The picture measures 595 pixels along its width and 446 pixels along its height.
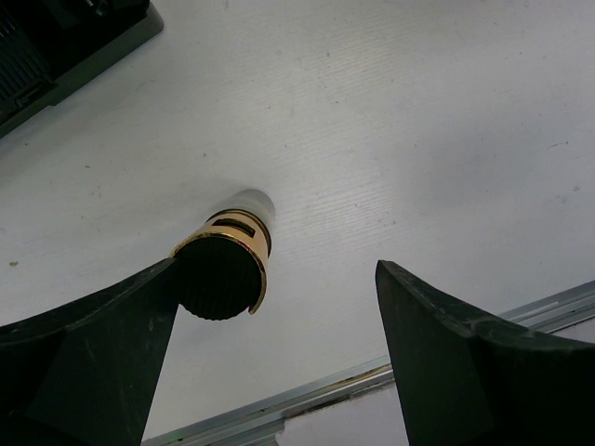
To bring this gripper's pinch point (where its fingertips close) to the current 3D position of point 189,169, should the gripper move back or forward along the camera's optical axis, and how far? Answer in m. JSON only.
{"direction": "forward", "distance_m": 0.158}

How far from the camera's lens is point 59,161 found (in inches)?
11.52

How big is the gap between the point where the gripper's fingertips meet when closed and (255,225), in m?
0.074

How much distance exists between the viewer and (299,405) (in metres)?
0.374

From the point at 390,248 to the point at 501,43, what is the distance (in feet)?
0.675

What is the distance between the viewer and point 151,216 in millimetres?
312

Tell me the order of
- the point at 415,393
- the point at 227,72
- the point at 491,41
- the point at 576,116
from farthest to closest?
the point at 576,116 → the point at 491,41 → the point at 227,72 → the point at 415,393

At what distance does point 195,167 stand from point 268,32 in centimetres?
12.4

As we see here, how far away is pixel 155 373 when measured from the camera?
125mm

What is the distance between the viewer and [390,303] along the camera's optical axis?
0.130 meters

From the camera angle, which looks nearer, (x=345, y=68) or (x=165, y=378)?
(x=345, y=68)

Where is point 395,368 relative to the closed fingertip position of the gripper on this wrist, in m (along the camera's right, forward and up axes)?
(0.041, -0.027, -0.031)

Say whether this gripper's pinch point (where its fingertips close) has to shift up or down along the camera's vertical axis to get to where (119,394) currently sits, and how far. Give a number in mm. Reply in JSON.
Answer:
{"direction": "down", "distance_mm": 29}

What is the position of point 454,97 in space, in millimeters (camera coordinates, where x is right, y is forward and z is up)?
(146, 322, 115)

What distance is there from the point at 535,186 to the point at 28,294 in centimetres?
47.7

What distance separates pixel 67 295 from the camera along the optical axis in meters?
0.318

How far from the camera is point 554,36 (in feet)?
1.055

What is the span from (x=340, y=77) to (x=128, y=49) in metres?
0.167

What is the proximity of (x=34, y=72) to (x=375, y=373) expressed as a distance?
1.265ft

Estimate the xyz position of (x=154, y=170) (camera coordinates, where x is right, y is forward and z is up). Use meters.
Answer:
(-0.113, 0.304, 0.047)

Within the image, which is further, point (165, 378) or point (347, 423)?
point (347, 423)

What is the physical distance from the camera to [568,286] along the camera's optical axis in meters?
0.383

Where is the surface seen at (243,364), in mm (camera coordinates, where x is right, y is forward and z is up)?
(-46, 354, -135)

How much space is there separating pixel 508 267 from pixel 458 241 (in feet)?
0.212

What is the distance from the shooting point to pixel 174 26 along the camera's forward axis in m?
0.282

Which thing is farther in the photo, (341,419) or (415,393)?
(341,419)

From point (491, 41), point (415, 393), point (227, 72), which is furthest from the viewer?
point (491, 41)
